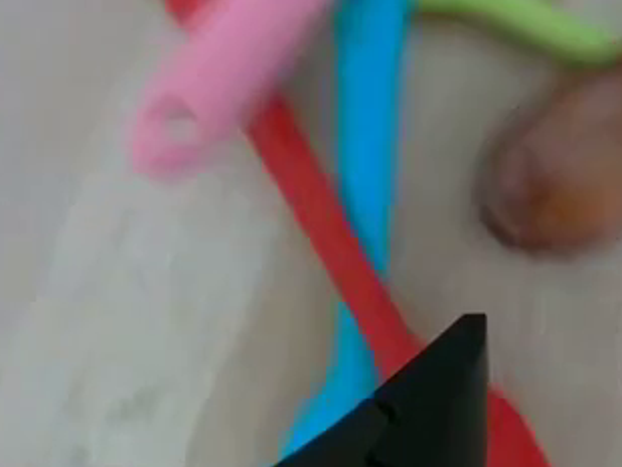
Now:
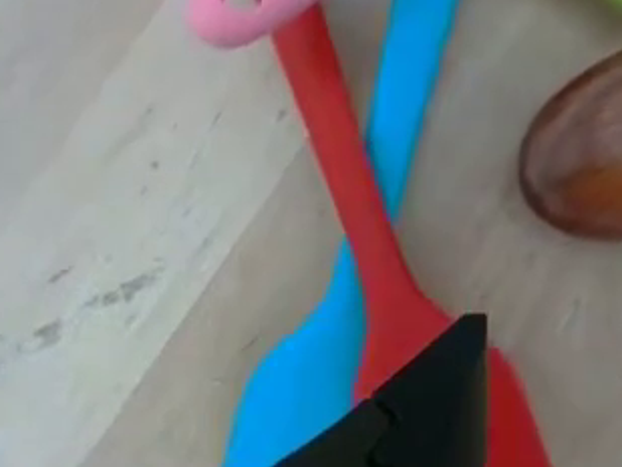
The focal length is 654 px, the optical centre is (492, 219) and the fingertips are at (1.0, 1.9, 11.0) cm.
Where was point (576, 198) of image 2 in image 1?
[535, 224]
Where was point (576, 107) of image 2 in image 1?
[517, 143]
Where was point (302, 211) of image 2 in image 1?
[293, 286]
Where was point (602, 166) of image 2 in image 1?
[552, 192]
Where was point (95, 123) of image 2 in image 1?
[74, 248]
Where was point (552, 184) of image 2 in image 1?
[513, 216]
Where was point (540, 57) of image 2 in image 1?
[479, 100]
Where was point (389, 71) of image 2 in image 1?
[348, 146]
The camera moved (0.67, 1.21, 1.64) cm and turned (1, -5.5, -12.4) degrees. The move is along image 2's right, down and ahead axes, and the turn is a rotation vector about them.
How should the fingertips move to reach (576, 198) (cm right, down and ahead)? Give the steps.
Match in image 1: (535, 224)
Lens distortion: small
Corrected for the turn = (535, 224) rotated by (-1, 5.5, 12.4) degrees = (595, 251)
Disparity in y = 251 - 198 = 53 px
Pixels from centre = 251 - 219 = 32 px
Depth = (focal length × move down - pixels from centre × move ahead) / disparity = (654 × 1.21 - 32 × 1.64) / 53 = (791.34 - 52.48) / 53 = 738.86 / 53 = 13.9 cm
Right of the camera = (x - centre x) × depth / focal length = (576 - 492) × 13.9 / 654 = 1.8 cm
Down from the camera = (y - centre y) × depth / focal length = (198 - 219) × 13.9 / 654 = -0.4 cm
From the fingertips = (right, down, depth) - fingertips = (1.8, -0.4, 13.9) - (1.0, 1.9, 11.0) = (0.8, -2.3, 2.9) cm
Would closing now pinch that exact spot? no
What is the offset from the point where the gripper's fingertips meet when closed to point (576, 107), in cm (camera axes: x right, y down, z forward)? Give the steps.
Match in image 1: (517, 143)
Lens distortion: small
Corrected for the turn = (517, 143) rotated by (-1, 5.5, 12.4) degrees = (594, 168)
Disparity in y = 168 - 107 = 61 px
Pixels from centre = 168 - 219 = -51 px
Depth = (focal length × move down - pixels from centre × move ahead) / disparity = (654 × 1.21 - (-51) × 1.64) / 61 = (791.34 - (-83.64)) / 61 = 874.98 / 61 = 14.3 cm
Right of the camera = (x - centre x) × depth / focal length = (576 - 492) × 14.3 / 654 = 1.8 cm
Down from the camera = (y - centre y) × depth / focal length = (107 - 219) × 14.3 / 654 = -2.4 cm
From the fingertips = (right, down, depth) - fingertips = (1.8, -2.4, 14.3) - (1.0, 1.9, 11.0) = (0.8, -4.3, 3.3) cm
Would closing now pinch that exact spot? no
